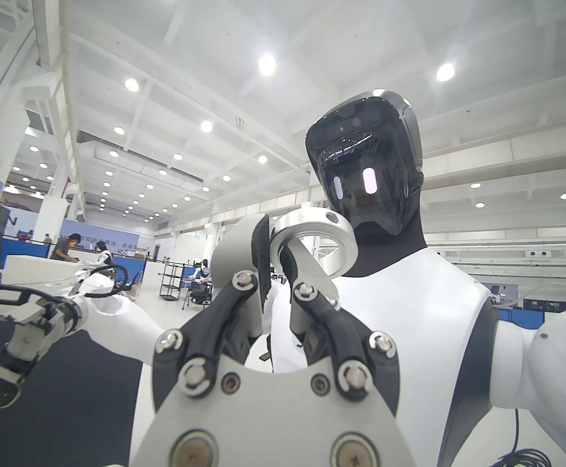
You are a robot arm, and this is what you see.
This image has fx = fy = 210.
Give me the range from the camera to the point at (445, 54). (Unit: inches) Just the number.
129.7

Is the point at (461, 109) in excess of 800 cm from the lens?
nope

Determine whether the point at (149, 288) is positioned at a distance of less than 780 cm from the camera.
yep

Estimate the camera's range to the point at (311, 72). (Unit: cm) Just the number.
406.2

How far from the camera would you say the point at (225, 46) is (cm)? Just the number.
379.3

